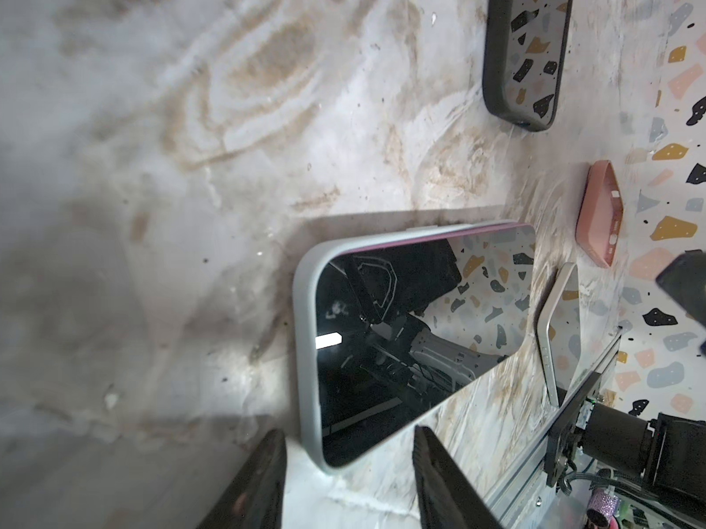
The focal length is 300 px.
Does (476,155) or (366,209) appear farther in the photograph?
(476,155)

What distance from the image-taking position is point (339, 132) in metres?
0.096

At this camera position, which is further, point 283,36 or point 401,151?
point 401,151

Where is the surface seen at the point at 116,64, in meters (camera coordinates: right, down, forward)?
(-0.047, -0.037, 0.060)

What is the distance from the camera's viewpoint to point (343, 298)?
0.299ft

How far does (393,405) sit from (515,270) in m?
0.098

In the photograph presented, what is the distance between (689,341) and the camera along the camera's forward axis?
0.524 metres

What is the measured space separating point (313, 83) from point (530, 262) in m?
0.144

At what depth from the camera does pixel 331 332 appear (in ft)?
0.294

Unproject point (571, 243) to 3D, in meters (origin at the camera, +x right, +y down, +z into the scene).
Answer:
(0.202, -0.017, 0.280)

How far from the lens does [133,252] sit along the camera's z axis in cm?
6.4

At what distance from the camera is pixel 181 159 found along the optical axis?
68mm

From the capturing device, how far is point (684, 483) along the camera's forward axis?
283 millimetres

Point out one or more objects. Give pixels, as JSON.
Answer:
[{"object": "pink phone case", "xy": [598, 212]}]

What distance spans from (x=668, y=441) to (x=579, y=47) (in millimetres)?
367

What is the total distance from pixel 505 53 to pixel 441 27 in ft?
0.125

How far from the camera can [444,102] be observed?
0.424 ft

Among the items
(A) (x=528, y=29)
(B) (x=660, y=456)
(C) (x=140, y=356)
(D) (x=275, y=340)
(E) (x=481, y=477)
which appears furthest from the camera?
(B) (x=660, y=456)
